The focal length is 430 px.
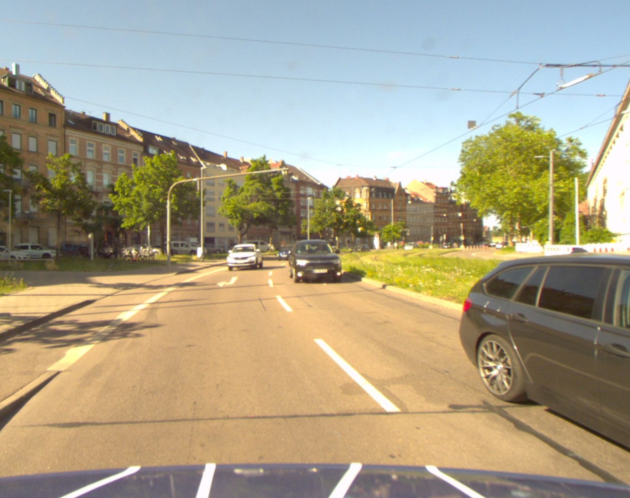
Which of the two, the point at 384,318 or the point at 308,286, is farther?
the point at 308,286

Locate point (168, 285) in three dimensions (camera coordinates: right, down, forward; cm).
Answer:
(-632, 155, 1740)

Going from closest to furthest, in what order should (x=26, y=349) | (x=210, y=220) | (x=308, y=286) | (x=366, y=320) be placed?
(x=26, y=349) → (x=366, y=320) → (x=308, y=286) → (x=210, y=220)

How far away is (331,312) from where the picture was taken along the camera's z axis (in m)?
10.5

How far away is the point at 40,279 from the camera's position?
687 inches

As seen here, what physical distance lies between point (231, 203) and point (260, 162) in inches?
271

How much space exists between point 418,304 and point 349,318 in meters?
2.87

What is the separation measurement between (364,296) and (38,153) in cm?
4610

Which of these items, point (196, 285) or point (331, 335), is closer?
point (331, 335)

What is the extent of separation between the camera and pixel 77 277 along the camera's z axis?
62.4 ft

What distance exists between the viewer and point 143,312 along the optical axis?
10422mm

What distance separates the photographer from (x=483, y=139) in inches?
2510

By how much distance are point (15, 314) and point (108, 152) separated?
51.8 metres

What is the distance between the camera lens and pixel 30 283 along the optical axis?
1601 centimetres

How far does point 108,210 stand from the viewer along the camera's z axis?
53.6 meters

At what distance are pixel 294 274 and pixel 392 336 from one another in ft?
31.8

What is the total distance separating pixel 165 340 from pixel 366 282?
10456 mm

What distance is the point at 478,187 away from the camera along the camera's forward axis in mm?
57713

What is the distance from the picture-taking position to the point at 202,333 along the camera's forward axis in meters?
7.92

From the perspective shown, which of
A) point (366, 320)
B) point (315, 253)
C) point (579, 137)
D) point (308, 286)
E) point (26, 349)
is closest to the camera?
point (26, 349)

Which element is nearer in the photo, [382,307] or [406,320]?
[406,320]

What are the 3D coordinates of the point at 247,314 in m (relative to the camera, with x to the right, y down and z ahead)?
(-1.69, 1.56, 10.17)

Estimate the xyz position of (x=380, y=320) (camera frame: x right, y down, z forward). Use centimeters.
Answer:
(121, 148, 955)
